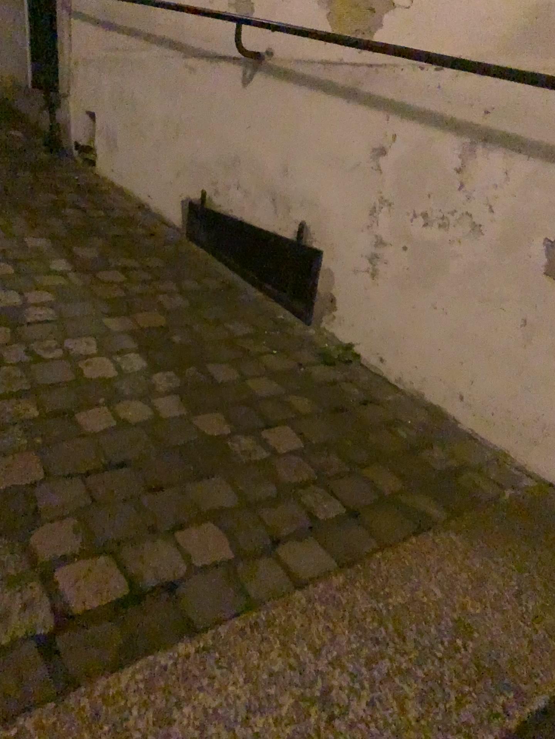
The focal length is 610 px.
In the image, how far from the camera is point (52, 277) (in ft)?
6.38

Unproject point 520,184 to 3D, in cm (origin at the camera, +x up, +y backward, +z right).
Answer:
(40, -138, 55)

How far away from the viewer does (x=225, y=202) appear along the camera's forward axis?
2301 millimetres

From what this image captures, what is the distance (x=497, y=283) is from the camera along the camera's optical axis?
1.47 meters

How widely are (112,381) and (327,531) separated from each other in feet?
2.15

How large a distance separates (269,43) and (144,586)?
1689 millimetres

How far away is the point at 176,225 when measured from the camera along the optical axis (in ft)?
8.44

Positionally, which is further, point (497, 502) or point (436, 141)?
point (436, 141)

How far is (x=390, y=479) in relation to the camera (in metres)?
1.38

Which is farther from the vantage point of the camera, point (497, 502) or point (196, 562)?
point (497, 502)

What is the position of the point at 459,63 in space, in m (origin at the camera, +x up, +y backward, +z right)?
(0.68, -1.41, 0.42)

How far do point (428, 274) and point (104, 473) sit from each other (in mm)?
962

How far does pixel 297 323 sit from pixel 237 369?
1.30 ft

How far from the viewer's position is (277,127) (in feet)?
6.53

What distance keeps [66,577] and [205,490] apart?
322 mm

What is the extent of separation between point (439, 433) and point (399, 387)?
220 millimetres

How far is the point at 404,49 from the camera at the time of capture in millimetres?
1566

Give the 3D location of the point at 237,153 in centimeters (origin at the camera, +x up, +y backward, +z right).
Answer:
(74, -219, -14)

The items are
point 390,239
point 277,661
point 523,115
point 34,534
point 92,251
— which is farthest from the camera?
point 92,251

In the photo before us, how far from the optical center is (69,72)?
3.24 metres

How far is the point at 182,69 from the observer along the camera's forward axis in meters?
2.37

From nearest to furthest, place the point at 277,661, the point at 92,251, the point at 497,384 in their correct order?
the point at 277,661 < the point at 497,384 < the point at 92,251

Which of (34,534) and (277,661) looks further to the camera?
(34,534)
